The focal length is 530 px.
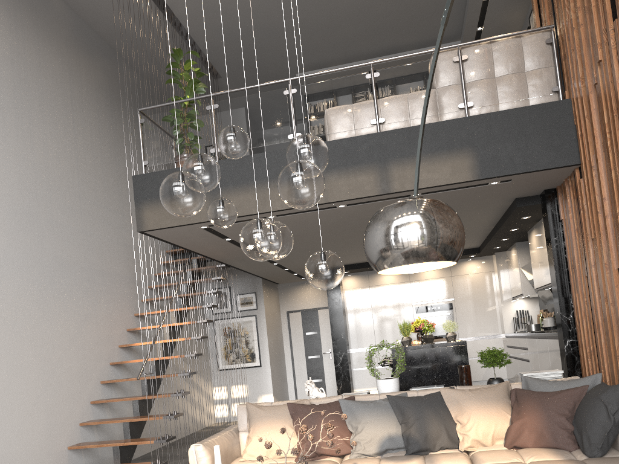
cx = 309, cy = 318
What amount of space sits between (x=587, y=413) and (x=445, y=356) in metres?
2.85

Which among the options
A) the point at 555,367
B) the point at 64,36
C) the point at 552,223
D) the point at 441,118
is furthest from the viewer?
the point at 64,36

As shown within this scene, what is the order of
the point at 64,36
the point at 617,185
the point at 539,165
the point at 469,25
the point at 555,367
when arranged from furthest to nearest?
the point at 469,25 → the point at 64,36 → the point at 555,367 → the point at 539,165 → the point at 617,185

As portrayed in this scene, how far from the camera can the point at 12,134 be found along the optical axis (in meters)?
5.56

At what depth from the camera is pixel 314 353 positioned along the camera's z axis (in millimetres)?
10991

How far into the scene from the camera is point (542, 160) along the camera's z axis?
4.77m

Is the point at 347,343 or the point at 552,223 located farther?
the point at 347,343

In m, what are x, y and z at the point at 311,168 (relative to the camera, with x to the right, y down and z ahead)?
(0.01, -0.72, 2.53)

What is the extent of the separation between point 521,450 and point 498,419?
1.06 feet

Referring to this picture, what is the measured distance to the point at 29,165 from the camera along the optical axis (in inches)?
227

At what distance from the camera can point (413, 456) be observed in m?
3.89

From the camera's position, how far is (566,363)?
5.42 metres

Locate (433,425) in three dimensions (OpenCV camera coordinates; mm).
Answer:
(955, 827, 4066)

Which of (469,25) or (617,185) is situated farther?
(469,25)

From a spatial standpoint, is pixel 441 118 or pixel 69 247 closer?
pixel 441 118

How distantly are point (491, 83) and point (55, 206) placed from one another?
4.87 metres

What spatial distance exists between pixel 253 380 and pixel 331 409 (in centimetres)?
579

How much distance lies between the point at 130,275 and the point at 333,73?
472 cm

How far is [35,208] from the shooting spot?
5785 millimetres

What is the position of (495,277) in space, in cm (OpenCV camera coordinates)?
(327, -72, 932)

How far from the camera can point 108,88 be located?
758 cm

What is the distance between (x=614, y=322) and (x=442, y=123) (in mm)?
2320

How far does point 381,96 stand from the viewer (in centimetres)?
515
